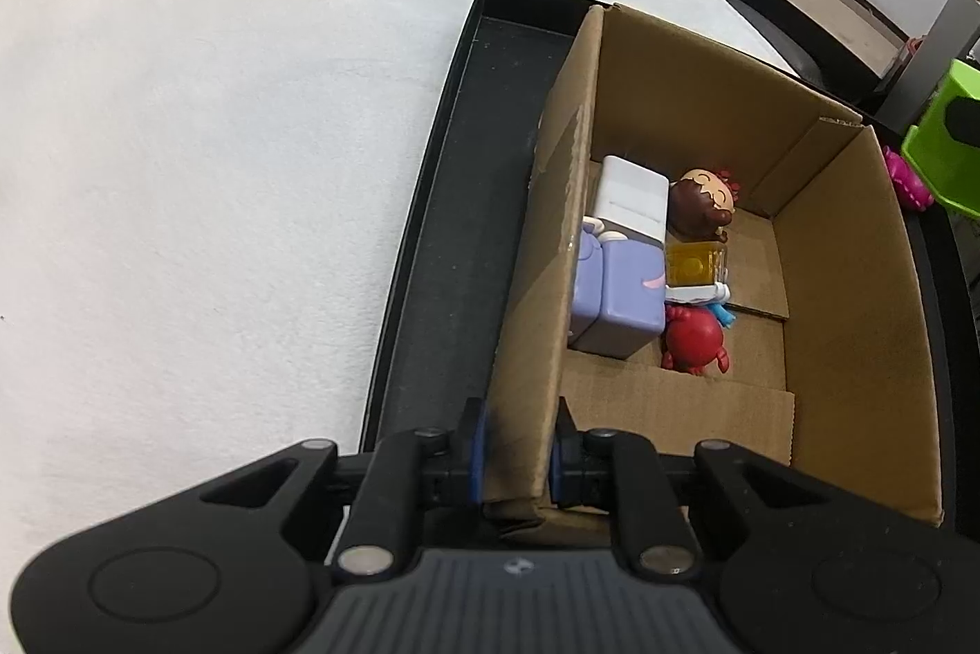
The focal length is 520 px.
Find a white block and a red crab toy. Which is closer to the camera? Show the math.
White block: at (633, 199), depth ≈ 23.5 cm
Red crab toy: at (696, 341), depth ≈ 21.3 cm
Comparison: 21.3 < 23.5
Closer to the camera: red crab toy
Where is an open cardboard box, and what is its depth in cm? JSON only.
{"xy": [848, 268], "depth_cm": 21.2}
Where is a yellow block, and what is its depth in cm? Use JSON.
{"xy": [696, 261], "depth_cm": 22.2}
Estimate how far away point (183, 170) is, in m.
0.222
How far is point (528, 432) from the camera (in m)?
0.124
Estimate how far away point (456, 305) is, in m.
0.223
